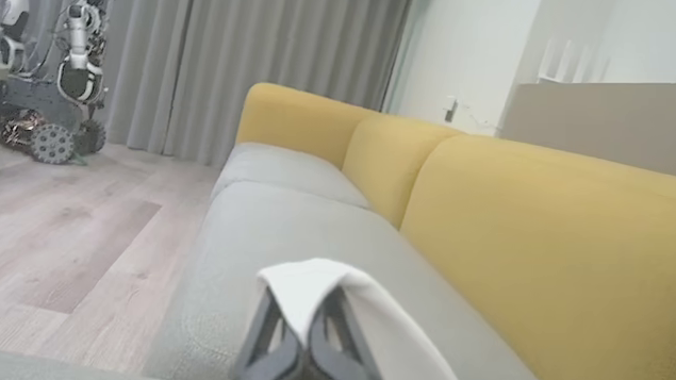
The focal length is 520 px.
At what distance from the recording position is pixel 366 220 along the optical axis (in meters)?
1.497

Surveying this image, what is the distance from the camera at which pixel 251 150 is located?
7.859 ft

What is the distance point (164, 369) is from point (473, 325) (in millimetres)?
530

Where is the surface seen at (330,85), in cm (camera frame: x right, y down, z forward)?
(-5.7, -71.7, 369.9)

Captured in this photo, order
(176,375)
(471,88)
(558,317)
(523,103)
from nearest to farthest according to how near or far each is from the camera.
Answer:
(176,375) → (558,317) → (523,103) → (471,88)

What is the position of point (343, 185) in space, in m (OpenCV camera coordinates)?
(0.019, -0.014, 2.096)

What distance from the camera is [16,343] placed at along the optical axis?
3.350ft

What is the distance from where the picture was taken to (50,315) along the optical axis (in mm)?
1163

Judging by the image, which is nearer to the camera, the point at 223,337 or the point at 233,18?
the point at 223,337

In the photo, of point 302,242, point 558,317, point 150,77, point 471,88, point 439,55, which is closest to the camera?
point 558,317

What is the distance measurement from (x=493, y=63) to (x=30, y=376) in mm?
2060

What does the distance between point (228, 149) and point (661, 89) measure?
2.846m

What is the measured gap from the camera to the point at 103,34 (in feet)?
8.982

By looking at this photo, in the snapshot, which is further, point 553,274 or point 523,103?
point 523,103

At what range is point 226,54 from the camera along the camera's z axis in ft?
11.685

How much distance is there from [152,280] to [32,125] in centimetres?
156.0

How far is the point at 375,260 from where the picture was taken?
108.9cm

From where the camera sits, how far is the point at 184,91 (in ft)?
11.666

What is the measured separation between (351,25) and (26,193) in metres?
2.416

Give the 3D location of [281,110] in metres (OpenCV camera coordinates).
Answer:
(-0.306, -0.426, 2.841)

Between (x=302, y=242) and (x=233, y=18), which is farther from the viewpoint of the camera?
(x=233, y=18)

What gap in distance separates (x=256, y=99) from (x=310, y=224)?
173.9 centimetres

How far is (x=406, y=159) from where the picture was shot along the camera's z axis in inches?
72.22
